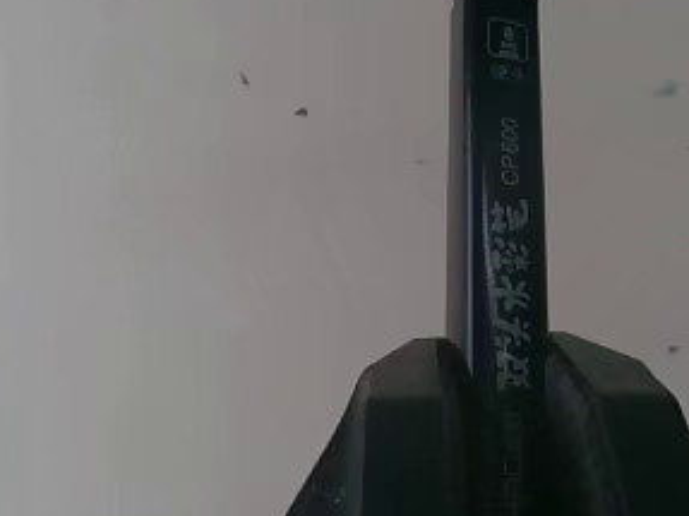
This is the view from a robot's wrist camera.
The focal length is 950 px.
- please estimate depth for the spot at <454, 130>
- 0.10 meters.
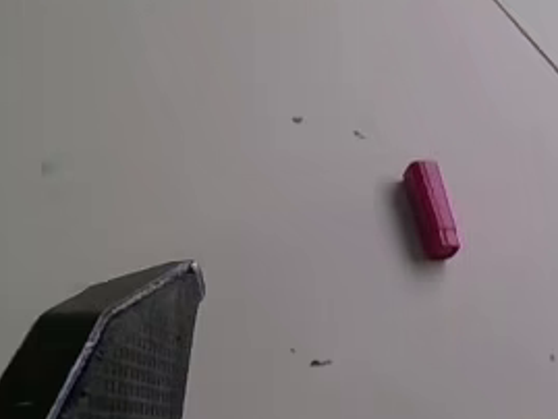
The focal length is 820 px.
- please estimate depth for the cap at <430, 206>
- 0.26 meters.
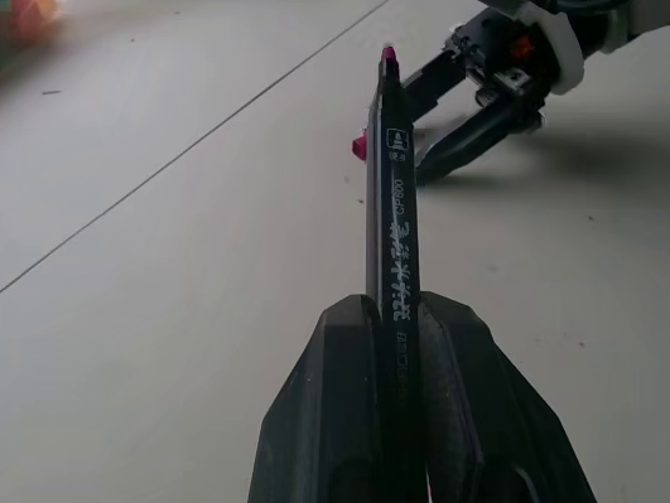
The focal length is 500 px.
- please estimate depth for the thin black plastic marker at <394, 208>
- 0.11 meters.
